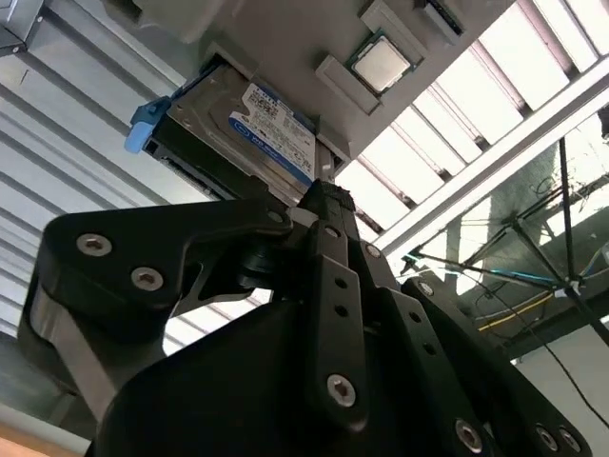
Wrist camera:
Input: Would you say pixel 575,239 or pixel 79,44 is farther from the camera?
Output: pixel 575,239
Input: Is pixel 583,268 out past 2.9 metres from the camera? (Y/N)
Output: N
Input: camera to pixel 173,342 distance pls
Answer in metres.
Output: 0.466
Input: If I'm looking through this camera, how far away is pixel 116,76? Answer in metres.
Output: 0.299
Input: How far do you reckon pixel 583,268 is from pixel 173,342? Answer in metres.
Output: 1.566
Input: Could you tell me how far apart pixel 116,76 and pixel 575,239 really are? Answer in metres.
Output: 1.568
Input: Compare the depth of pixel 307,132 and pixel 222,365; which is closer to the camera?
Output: pixel 222,365
